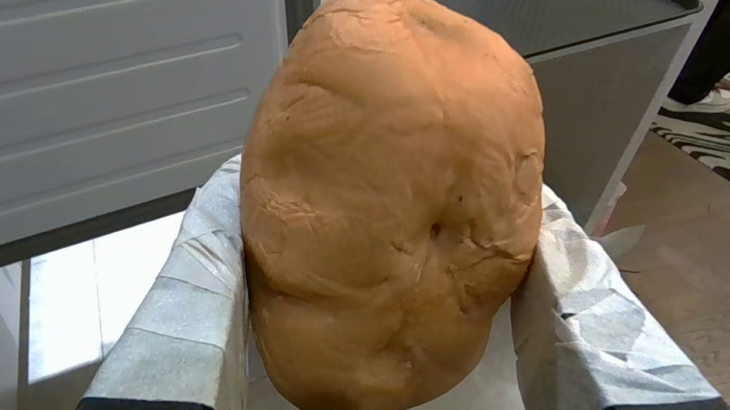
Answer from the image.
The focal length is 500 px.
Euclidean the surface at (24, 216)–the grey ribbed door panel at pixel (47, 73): 13.9 cm.
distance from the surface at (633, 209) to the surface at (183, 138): 163.4 cm.
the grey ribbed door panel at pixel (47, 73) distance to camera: 35.8 cm.
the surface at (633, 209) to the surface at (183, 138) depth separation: 125.8 cm.
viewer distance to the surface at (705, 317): 141.6 cm.
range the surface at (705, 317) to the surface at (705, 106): 109.3 cm.
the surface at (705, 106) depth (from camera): 211.6 cm.
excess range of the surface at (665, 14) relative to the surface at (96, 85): 39.5 cm.
